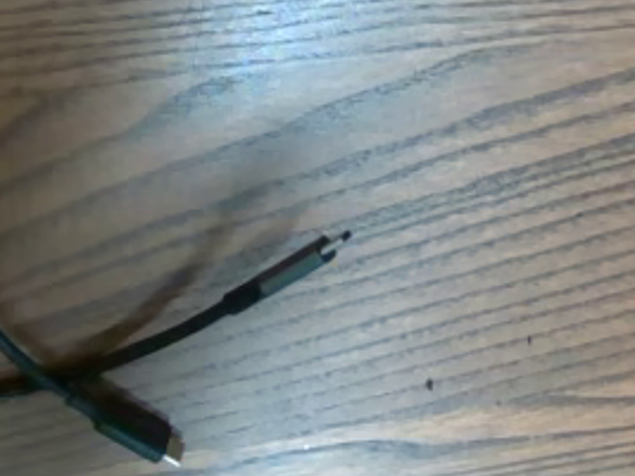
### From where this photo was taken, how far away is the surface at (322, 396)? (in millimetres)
Depth: 258 millimetres.

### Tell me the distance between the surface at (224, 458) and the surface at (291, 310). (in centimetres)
Looks like 5 centimetres.

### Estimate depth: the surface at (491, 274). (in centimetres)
Somewhere near 26 centimetres.

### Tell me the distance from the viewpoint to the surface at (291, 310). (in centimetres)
Close to 25 centimetres.

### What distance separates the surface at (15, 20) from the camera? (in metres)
Somewhere near 0.21 metres.

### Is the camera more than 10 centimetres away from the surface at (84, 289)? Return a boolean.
true

